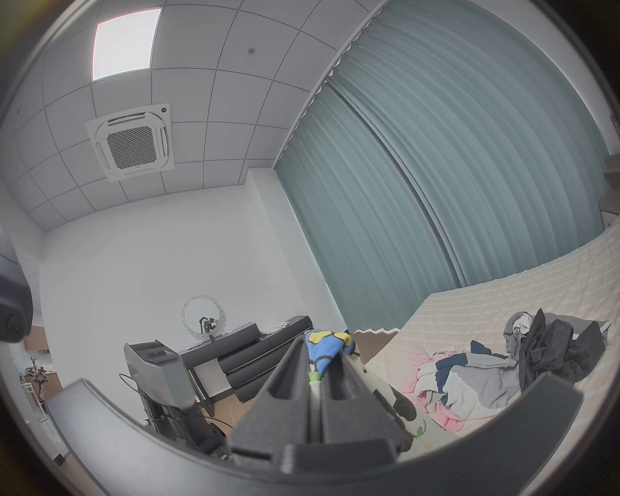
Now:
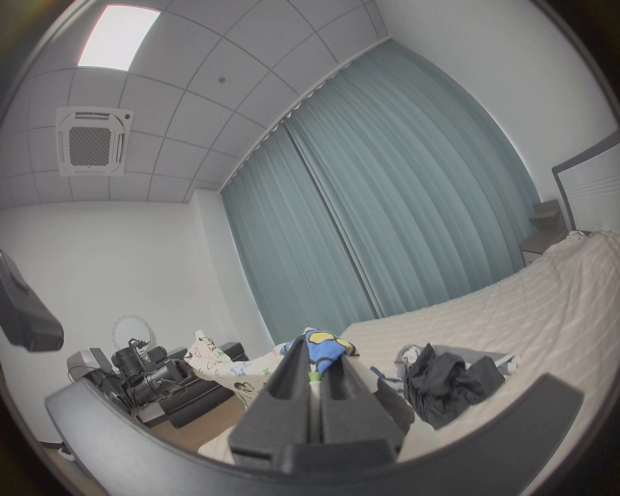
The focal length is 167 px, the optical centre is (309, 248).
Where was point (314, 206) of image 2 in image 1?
[380, 163]
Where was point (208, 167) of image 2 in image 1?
[257, 144]
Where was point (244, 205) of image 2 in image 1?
[301, 176]
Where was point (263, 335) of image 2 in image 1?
[330, 307]
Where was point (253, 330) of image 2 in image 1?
[321, 302]
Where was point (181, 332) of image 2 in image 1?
[250, 308]
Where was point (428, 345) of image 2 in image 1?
[540, 312]
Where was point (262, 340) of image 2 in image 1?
[330, 313]
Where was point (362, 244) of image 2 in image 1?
[441, 200]
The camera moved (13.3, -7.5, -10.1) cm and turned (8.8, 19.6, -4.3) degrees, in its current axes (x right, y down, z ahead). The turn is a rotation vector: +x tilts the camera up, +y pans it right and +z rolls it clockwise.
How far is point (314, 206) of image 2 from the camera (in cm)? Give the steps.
Same point in image 1: (380, 163)
Lens distortion: too large to triangulate
Depth: about 167.5 cm
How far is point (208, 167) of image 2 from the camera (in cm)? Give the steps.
Same point in image 1: (257, 144)
Lens distortion: too large to triangulate
Depth: about 204.4 cm
